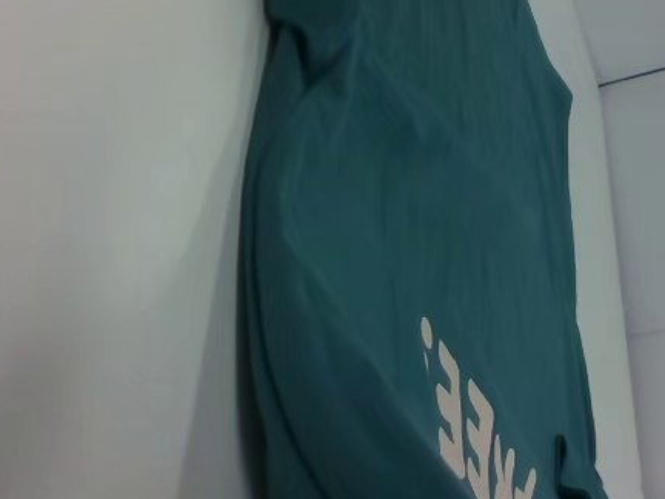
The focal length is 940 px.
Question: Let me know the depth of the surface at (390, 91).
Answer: roughly 36.2 cm

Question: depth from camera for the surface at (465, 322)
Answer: roughly 44.3 cm

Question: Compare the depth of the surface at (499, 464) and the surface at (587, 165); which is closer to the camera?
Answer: the surface at (499, 464)

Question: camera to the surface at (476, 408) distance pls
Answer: roughly 43.4 cm

